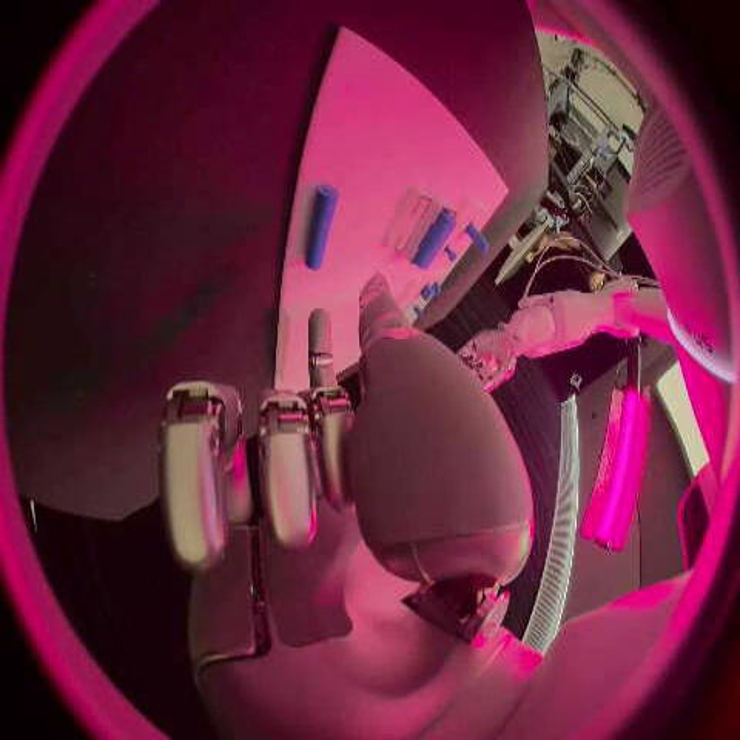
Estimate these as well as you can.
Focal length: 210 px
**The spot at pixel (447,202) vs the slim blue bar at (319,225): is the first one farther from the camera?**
yep

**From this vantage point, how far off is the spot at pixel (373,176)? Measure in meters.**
roughly 0.129 meters

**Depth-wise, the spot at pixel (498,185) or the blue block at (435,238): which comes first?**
the blue block at (435,238)

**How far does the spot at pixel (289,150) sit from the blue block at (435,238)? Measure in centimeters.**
roughly 16.2 centimeters

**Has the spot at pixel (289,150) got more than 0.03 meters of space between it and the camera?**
yep

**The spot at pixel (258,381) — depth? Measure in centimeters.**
roughly 24.1 centimeters

